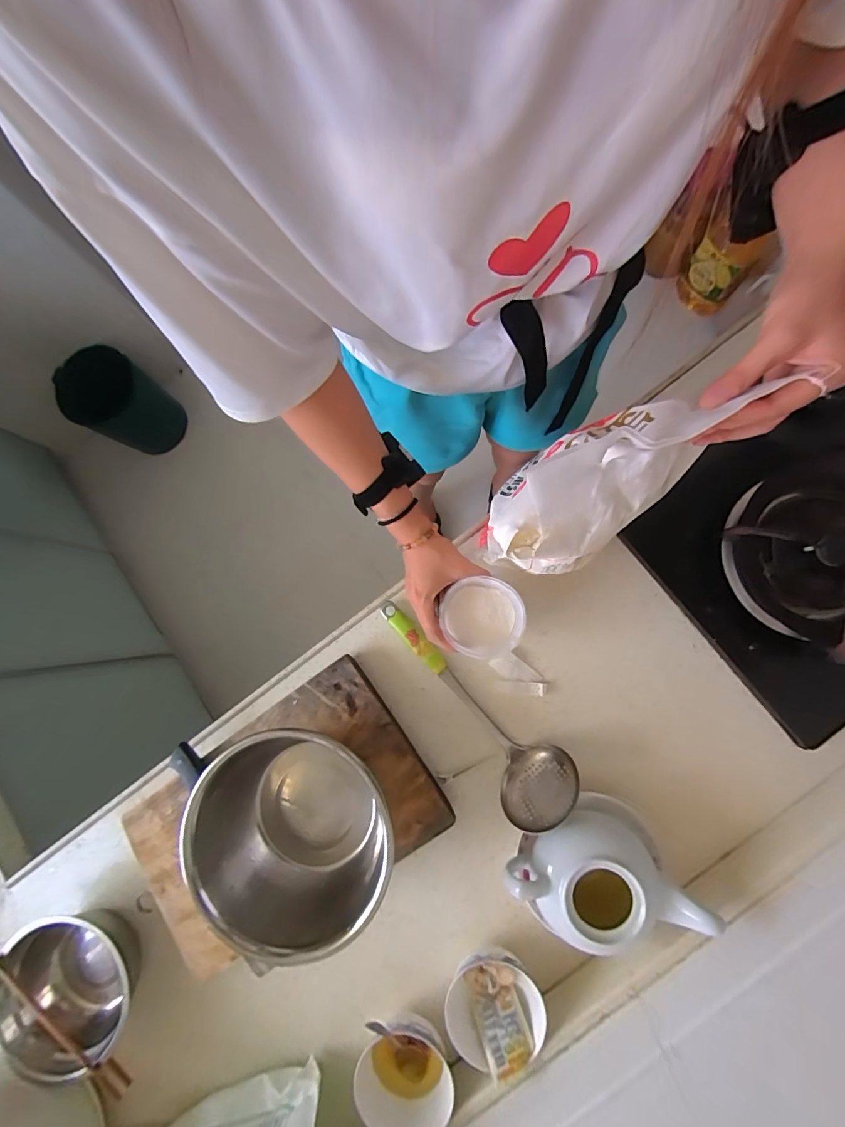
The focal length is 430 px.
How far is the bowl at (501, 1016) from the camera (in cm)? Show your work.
Endpoints: (499, 948), (499, 1085)
Actual span ≈ 16.5 cm
Span in pixels = 1085 - 948 = 137 px
Distance = focal length * actual span / span in pixels = 430 * 16.5 / 137 = 51.8 cm
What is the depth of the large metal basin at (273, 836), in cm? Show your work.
Endpoints: (286, 729), (286, 965)
Actual span ≈ 28.1 cm
Span in pixels = 965 - 729 = 236 px
Distance = focal length * actual span / span in pixels = 430 * 28.1 / 236 = 51.2 cm
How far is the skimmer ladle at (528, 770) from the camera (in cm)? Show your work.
Endpoints: (392, 603), (534, 833)
Actual span ≈ 35.6 cm
Span in pixels = sqrt((534 - 392)^2 + (833 - 603)^2) = 270 px
Distance = focal length * actual span / span in pixels = 430 * 35.6 / 270 = 56.7 cm
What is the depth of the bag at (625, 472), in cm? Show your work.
Endpoints: (537, 574), (796, 371)
Actual span ≈ 28.3 cm
Span in pixels = sqrt((796 - 537)^2 + (574 - 371)^2) = 329 px
Distance = focal length * actual span / span in pixels = 430 * 28.3 / 329 = 37.0 cm
